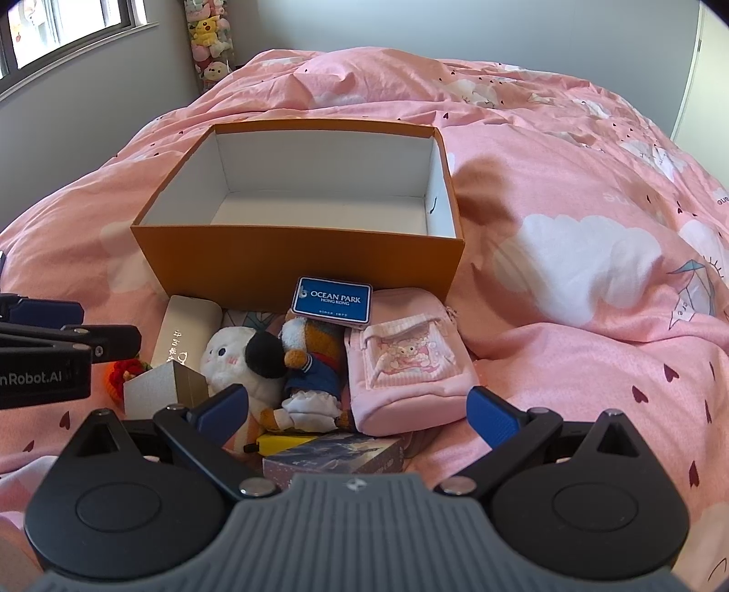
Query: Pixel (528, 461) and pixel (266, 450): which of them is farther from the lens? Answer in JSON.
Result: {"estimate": "pixel (266, 450)"}
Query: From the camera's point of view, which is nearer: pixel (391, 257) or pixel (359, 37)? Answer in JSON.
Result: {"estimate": "pixel (391, 257)"}
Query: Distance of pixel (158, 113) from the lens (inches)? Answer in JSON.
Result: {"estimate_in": 58.5}
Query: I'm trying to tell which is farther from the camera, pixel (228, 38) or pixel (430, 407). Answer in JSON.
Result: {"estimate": "pixel (228, 38)"}
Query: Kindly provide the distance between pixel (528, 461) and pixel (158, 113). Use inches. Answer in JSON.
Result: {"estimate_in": 85.6}
